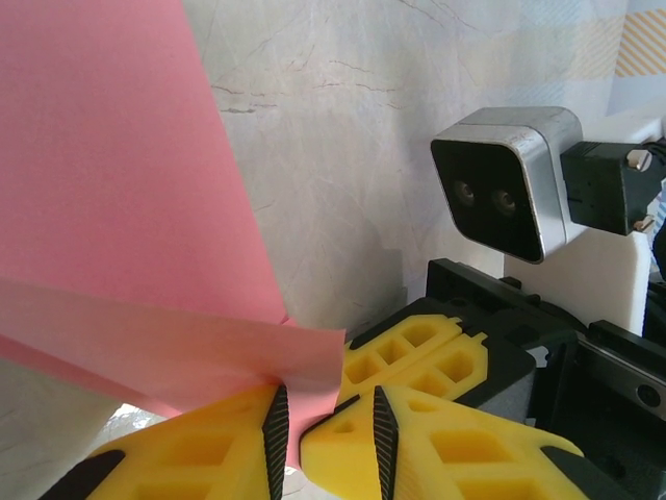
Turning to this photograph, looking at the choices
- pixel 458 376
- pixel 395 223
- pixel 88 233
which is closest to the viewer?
pixel 88 233

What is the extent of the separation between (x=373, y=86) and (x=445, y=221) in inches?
3.50

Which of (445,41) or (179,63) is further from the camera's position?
(445,41)

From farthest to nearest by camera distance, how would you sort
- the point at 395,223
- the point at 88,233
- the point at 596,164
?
the point at 395,223 > the point at 596,164 > the point at 88,233

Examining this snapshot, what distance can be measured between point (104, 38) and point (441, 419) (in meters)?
0.093

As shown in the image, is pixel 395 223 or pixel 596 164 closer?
pixel 596 164

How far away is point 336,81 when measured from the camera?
0.414ft

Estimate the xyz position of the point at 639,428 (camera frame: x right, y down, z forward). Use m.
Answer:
(0.090, 0.051, 0.117)

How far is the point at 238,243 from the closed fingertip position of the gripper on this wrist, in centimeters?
4.7

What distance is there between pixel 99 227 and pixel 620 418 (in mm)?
150

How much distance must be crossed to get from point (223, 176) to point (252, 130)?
1.5cm

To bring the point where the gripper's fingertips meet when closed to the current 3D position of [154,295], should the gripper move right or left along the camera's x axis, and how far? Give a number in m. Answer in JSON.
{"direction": "left", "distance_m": 0.040}

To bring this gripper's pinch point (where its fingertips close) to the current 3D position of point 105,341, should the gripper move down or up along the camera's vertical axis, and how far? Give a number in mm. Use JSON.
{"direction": "up", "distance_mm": 17}

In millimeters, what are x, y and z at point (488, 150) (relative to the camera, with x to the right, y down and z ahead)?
(46, -29, 117)

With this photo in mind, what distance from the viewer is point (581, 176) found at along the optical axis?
10.9cm

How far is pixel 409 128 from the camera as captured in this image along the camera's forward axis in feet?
0.538

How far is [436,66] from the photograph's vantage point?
0.566 ft

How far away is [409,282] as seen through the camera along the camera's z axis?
0.187m

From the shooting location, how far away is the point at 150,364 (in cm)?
8.7

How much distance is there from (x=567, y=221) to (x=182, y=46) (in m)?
0.112

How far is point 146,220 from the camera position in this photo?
0.088 meters

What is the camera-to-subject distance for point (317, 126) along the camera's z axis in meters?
0.124

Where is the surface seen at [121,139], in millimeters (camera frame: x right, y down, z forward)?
(-41, -22, 81)

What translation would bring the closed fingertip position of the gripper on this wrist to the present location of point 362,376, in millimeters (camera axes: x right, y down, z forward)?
(11, 8, 47)

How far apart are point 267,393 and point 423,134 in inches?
5.14

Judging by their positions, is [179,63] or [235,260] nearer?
[179,63]

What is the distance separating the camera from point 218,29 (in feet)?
0.305
